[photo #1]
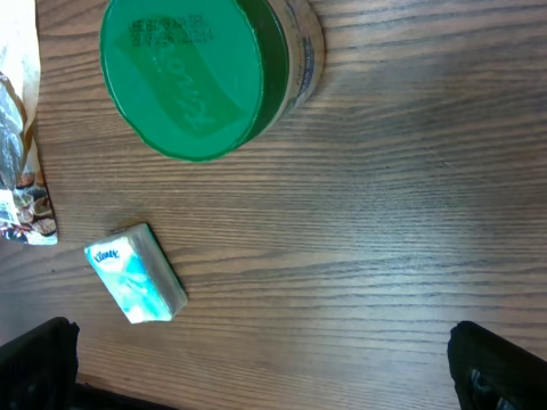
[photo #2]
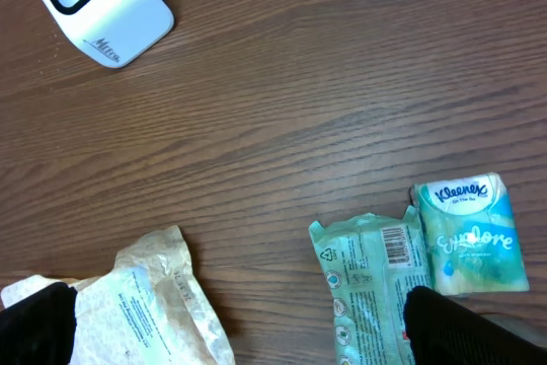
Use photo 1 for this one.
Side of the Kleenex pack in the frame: left.
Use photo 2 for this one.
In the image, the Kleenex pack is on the right.
